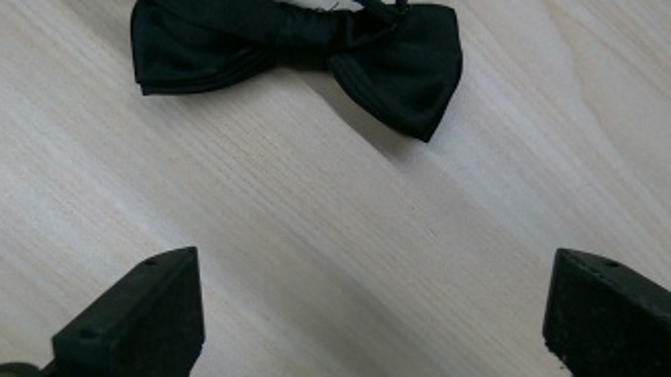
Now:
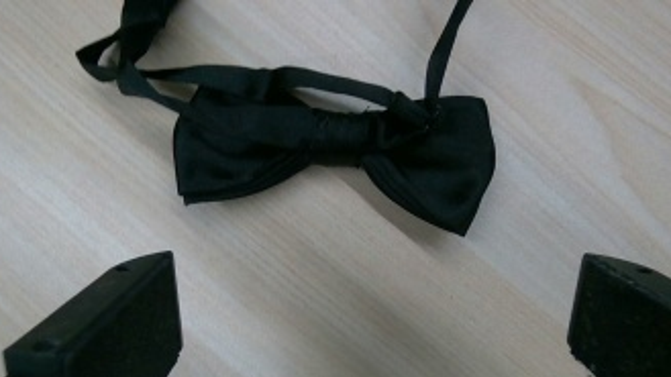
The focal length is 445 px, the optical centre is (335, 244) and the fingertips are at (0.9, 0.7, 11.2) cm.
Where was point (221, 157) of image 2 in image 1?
[182, 48]
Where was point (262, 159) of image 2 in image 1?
[225, 54]
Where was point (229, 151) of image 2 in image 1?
[190, 43]
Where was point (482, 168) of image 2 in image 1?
[448, 72]
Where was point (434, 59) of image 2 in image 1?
out of view
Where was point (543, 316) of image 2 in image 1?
[504, 233]
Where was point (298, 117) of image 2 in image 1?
[265, 9]
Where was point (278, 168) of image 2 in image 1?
[242, 63]
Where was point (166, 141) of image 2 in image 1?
[123, 33]
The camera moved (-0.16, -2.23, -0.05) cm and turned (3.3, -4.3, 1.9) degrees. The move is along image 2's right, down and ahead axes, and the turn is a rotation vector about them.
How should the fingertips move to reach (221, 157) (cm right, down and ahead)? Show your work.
Match in image 1: (182, 48)
Lens distortion: small
Corrected for the turn = (182, 48) rotated by (-3.3, 4.3, -1.9) degrees = (216, 86)
Parallax in y = 86 - 157 = -71 px
Pixels from centre = 86 - 244 = -158 px
Depth = (focal length · move down - pixels from centre · move ahead) / parallax = (445 · (-2.23) - (-158) · (-0.05)) / (-71) = (-992.35 - 7.9) / (-71) = -1000.25 / (-71) = 14.1 cm
Right of the camera = (x - centre x) · depth / focal length = (221 - 335) · 14.1 / 445 = -3.6 cm
Down from the camera = (y - centre y) · depth / focal length = (157 - 244) · 14.1 / 445 = -2.8 cm
Offset = (right, down, depth) - fingertips = (-3.6, -2.8, 14.1) - (0.9, 0.7, 11.2) = (-4.5, -3.5, 2.9) cm
Between the fingers? no
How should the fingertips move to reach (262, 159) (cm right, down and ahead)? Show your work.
Match in image 1: (225, 54)
Lens distortion: small
Corrected for the turn = (225, 54) rotated by (-3.3, 4.3, -1.9) degrees = (256, 89)
Parallax in y = 89 - 159 = -70 px
Pixels from centre = 89 - 244 = -155 px
Depth = (focal length · move down - pixels from centre · move ahead) / parallax = (445 · (-2.23) - (-155) · (-0.05)) / (-70) = (-992.35 - 7.75) / (-70) = -1000.1 / (-70) = 14.3 cm
Right of the camera = (x - centre x) · depth / focal length = (262 - 335) · 14.3 / 445 = -2.3 cm
Down from the camera = (y - centre y) · depth / focal length = (159 - 244) · 14.3 / 445 = -2.7 cm
Offset = (right, down, depth) - fingertips = (-2.3, -2.7, 14.3) - (0.9, 0.7, 11.2) = (-3.2, -3.4, 3.1) cm
Between the fingers? no
